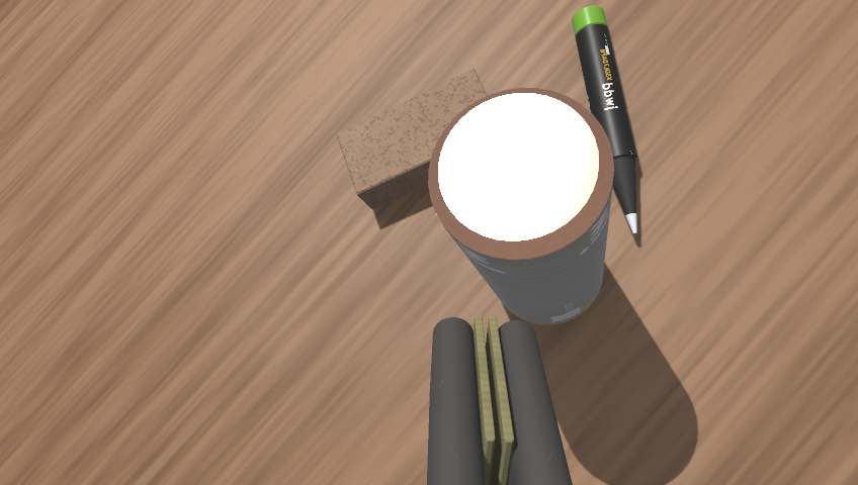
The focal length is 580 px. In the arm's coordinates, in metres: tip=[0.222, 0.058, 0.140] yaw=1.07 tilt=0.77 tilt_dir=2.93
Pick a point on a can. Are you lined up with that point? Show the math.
Can: pixel (528, 199)
Where the gripper would land if lowered vertically: (547, 394)
Error right in the picture ≈ 0.004 m
Error up in the picture ≈ 0.048 m
Picture right, in the arm's axes = (cos(yaw), sin(yaw)) = (cos(1.07), sin(1.07)) = (0.480, 0.877)
Picture up, in the arm's axes = (-sin(yaw), cos(yaw)) = (-0.877, 0.480)
Move = error right · picture right + error up · picture up = 0.004 · (0.480, 0.877) + 0.048 · (-0.877, 0.480) = (-0.040, 0.027) m
New position = tip + move = (0.222, 0.058) + (-0.040, 0.027) = (0.182, 0.085) m
Distance to move = √((-0.040)² + 0.027²) = 0.048 m
Lined up (within 0.02 m)? 0.048 ≥ 0.02, so no
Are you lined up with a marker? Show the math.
Marker: pixel (608, 101)
Where the gripper would land if lowered vertically: (547, 394)
Error right in the picture ≈ 0.031 m
Error up in the picture ≈ 0.140 m
Picture right, in the arm's axes = (cos(yaw), sin(yaw)) = (cos(1.07), sin(1.07)) = (0.480, 0.877)
Picture up, in the arm's axes = (-sin(yaw), cos(yaw)) = (-0.877, 0.480)
Move = error right · picture right + error up · picture up = 0.031 · (0.480, 0.877) + 0.140 · (-0.877, 0.480) = (-0.108, 0.094) m
New position = tip + move = (0.222, 0.058) + (-0.108, 0.094) = (0.114, 0.152) m
Distance to move = √((-0.108)² + 0.094²) = 0.143 m
Lined up (within 0.02 m)? 0.143 ≥ 0.02, so no
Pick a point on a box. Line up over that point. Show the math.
Box: pixel (404, 140)
Where the gripper would land if lowered vertically: (547, 394)
Error right in the picture ≈ -0.070 m
Error up in the picture ≈ 0.124 m
Picture right, in the arm's axes = (cos(yaw), sin(yaw)) = (cos(1.07), sin(1.07)) = (0.480, 0.877)
Picture up, in the arm's axes = (-sin(yaw), cos(yaw)) = (-0.877, 0.480)
Move = error right · picture right + error up · picture up = -0.070 · (0.480, 0.877) + 0.124 · (-0.877, 0.480) = (-0.142, -0.002) m
New position = tip + move = (0.222, 0.058) + (-0.142, -0.002) = (0.080, 0.056) m
Distance to move = √((-0.142)² + (-0.002)²) = 0.142 m
Lined up before moving (within 0.02 m)? 0.142 ≥ 0.02, so no
